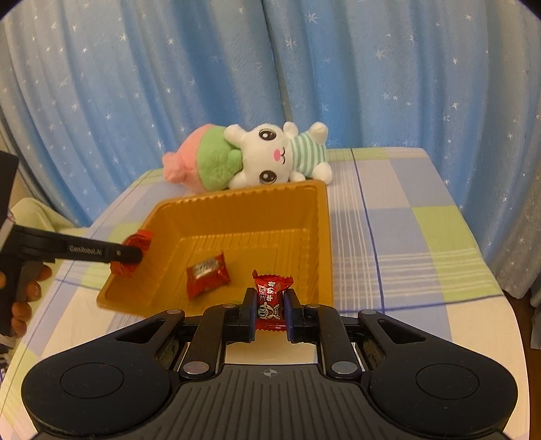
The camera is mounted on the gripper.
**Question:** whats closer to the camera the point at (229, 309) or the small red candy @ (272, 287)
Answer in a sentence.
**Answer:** Depth-wise, of the point at (229, 309) and the small red candy @ (272, 287), the nearer is the point at (229, 309).

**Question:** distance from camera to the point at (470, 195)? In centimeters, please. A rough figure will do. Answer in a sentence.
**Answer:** The distance from the camera to the point at (470, 195) is 63 cm.

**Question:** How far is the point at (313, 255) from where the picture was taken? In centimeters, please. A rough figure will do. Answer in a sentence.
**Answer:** The point at (313, 255) has a depth from the camera of 29 cm.

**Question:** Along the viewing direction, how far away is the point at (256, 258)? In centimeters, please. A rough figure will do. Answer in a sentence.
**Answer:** The point at (256, 258) is at a depth of 35 cm.

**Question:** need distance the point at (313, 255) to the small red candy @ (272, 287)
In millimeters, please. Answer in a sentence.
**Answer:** The straight-line distance between the point at (313, 255) and the small red candy @ (272, 287) is 158 mm.

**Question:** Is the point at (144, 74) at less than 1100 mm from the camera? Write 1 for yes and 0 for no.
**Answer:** 1

